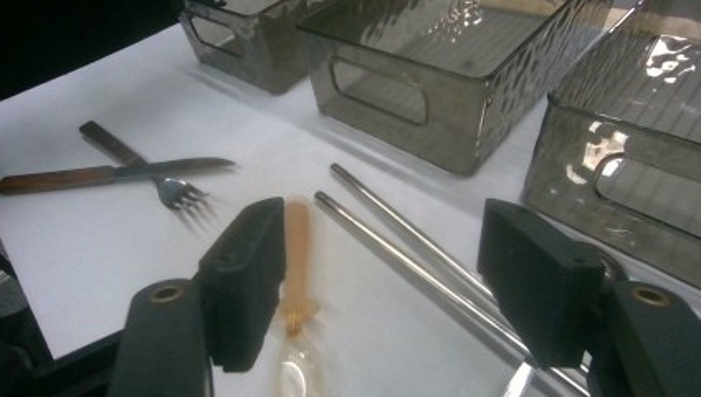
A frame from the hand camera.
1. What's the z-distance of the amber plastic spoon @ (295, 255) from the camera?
Estimated at 20.9 centimetres.
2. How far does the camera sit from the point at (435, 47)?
The point at (435, 47) sits about 36.4 centimetres away.
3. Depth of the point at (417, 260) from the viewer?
The point at (417, 260) sits about 21.0 centimetres away.
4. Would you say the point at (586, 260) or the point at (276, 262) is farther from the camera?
Probably the point at (276, 262).
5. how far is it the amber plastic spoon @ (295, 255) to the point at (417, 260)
Around 7.1 centimetres.
